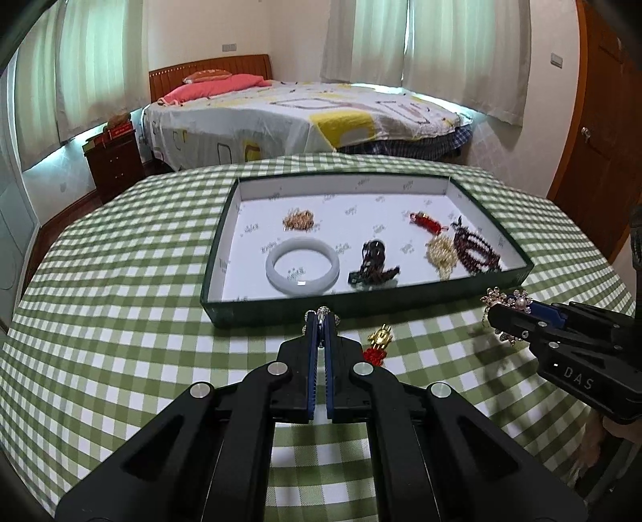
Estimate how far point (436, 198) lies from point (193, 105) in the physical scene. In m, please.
1.362 meters
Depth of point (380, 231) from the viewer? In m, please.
0.285 meters
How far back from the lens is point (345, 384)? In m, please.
0.075 meters
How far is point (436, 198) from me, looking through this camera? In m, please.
0.355 meters
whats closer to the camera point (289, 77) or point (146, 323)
point (146, 323)
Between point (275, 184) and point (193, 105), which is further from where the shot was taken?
point (193, 105)
